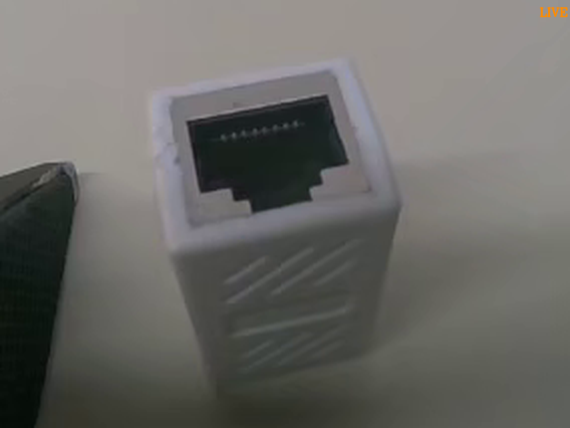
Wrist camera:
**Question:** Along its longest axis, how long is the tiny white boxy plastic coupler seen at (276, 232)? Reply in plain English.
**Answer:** Around 3.4 centimetres, longest side.

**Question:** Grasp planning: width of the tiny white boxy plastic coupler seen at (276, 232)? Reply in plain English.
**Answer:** It's about 2.2 centimetres across.

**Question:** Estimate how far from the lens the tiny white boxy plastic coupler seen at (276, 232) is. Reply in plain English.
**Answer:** It's about 7.3 centimetres away.

